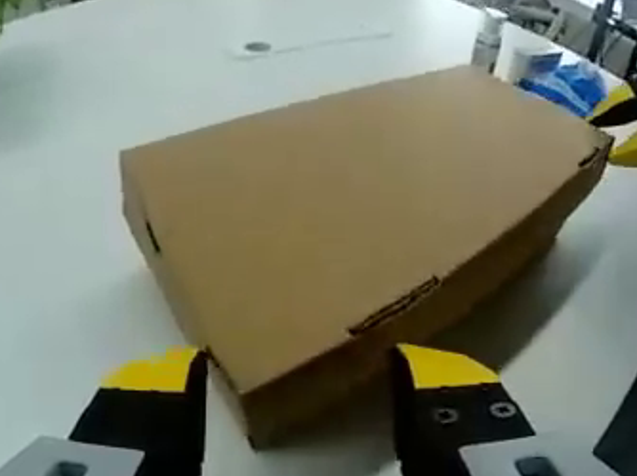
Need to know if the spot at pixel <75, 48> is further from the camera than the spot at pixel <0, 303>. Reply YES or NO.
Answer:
YES
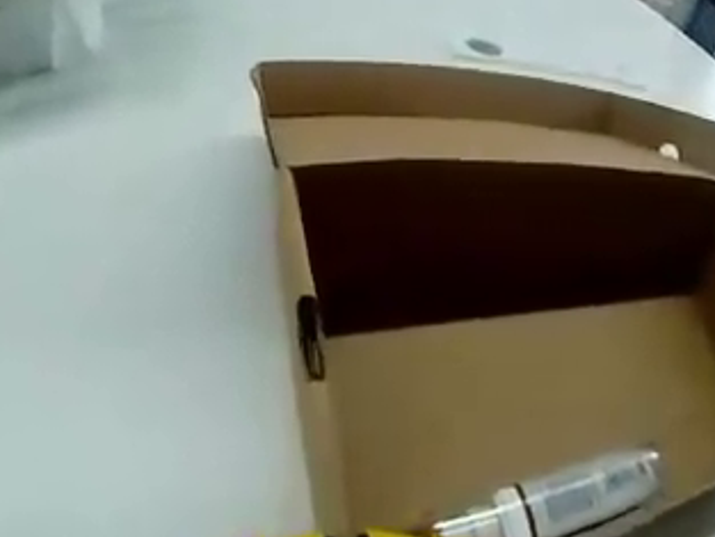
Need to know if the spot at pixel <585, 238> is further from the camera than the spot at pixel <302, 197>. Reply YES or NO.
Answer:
YES
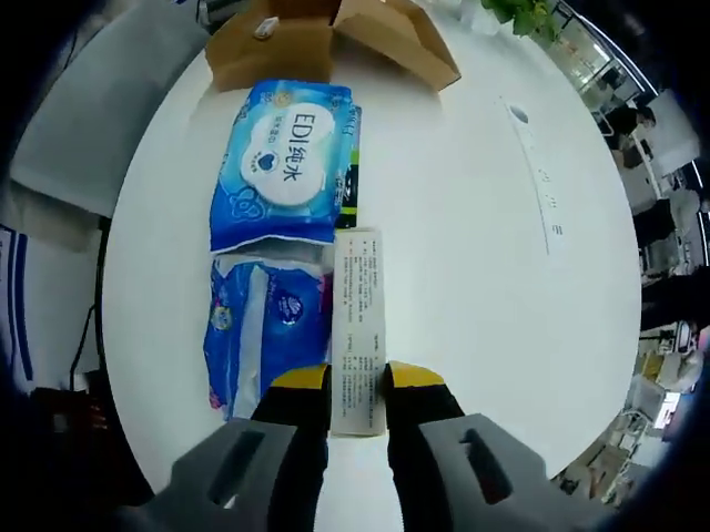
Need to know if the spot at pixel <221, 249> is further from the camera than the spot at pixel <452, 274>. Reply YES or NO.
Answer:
NO
